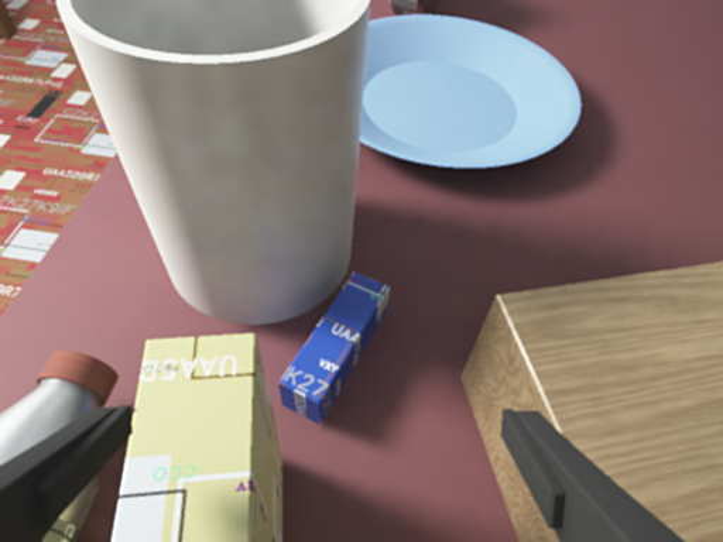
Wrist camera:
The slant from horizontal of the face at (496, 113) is 0°.
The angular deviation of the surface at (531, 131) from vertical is 62°.
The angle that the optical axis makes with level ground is 51°.
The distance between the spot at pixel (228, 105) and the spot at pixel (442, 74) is 32.3 centimetres.
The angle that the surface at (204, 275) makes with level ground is 89°.
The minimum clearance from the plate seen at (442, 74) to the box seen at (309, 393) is 10.3 centimetres.
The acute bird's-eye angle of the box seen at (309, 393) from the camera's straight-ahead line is 24°.
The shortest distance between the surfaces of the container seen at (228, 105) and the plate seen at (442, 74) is 4.2 centimetres.
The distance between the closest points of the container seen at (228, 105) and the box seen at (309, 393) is 1.1 centimetres.
